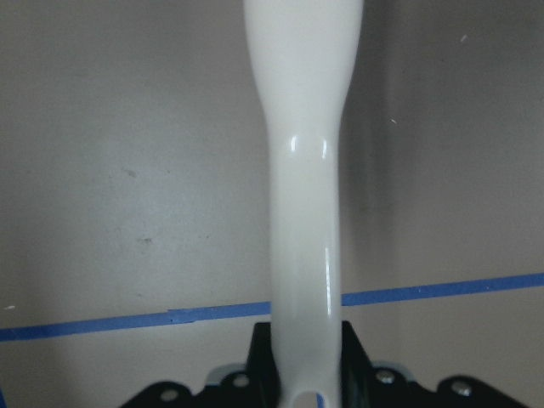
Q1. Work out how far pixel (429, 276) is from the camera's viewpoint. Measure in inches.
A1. Depth: 10.6 inches.

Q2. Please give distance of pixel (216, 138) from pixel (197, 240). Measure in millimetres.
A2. I'd say 68 millimetres.

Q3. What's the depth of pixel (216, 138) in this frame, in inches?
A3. Around 9.5 inches.

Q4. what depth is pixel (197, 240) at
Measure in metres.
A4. 0.259 metres from the camera.

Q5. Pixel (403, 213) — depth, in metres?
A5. 0.256 metres from the camera.

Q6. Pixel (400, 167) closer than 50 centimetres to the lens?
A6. Yes.

